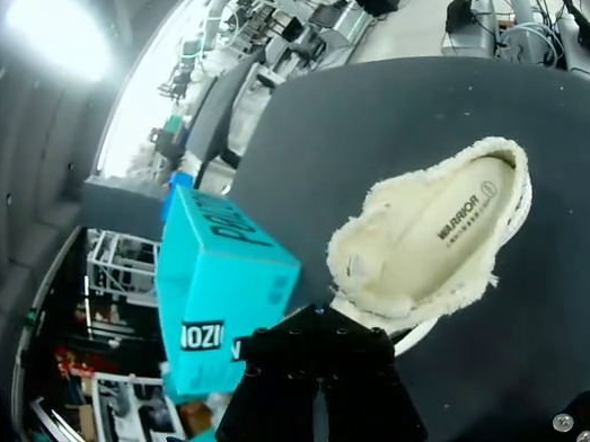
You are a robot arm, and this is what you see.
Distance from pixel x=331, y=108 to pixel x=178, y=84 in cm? 129.5 cm.
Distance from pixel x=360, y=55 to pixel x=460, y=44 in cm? 112.1 cm.
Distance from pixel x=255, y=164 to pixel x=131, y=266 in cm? 384.7 cm.
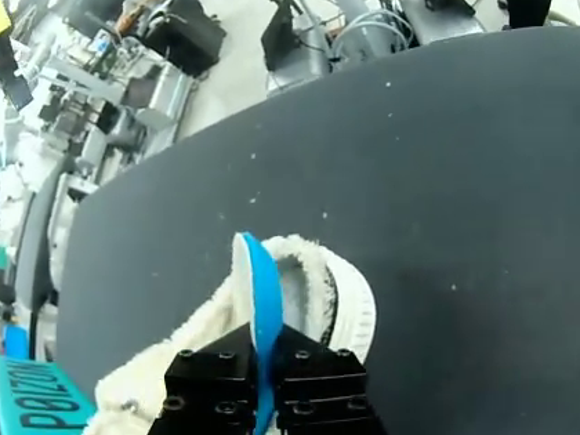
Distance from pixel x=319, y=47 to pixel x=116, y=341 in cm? 101.4 cm.
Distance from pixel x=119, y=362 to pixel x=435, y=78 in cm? 42.2 cm.
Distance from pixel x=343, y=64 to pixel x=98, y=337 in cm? 96.8 cm.
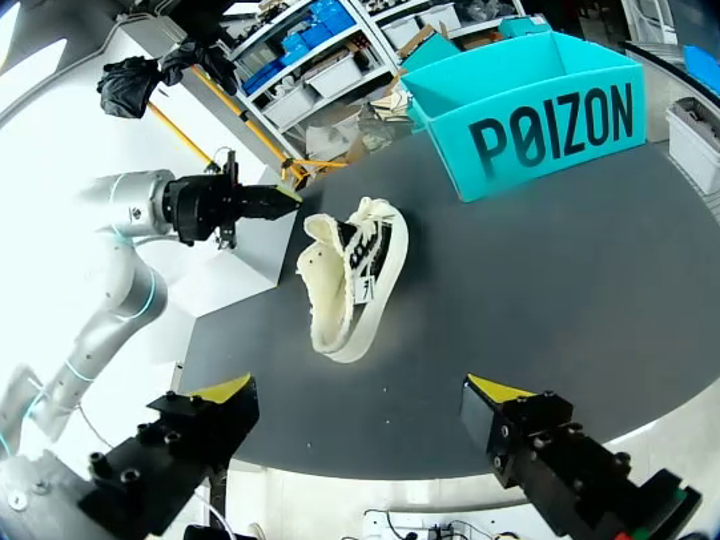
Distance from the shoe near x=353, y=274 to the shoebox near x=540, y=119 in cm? 33.7 cm.
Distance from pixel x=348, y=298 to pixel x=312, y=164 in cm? 207.1 cm.
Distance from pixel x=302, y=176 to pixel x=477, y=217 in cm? 214.8 cm.
